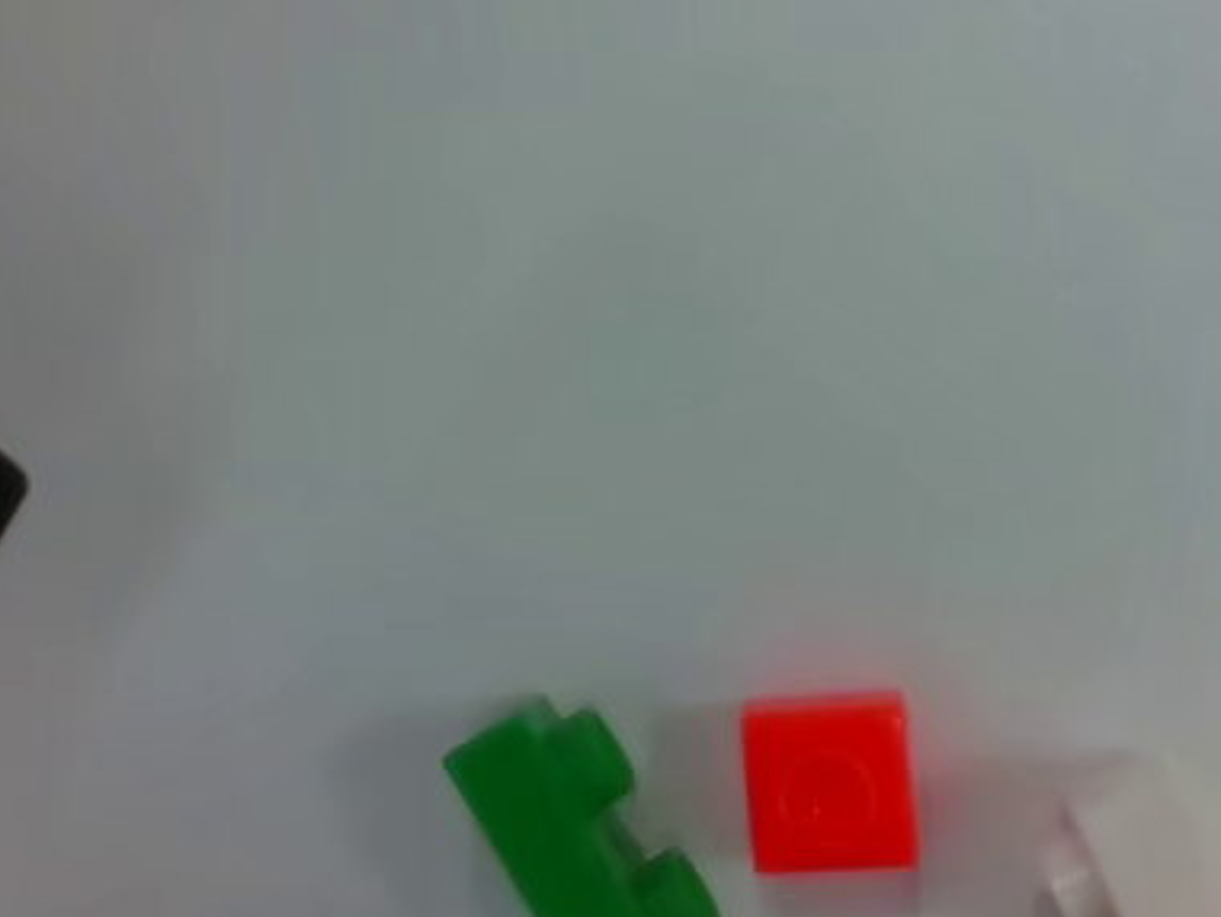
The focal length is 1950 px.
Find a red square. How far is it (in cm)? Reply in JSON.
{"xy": [828, 761], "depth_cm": 18.4}
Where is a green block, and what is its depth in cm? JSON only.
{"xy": [543, 777], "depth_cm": 18.2}
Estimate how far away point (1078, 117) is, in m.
0.188
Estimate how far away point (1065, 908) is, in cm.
17.9
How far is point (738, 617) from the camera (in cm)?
19.3
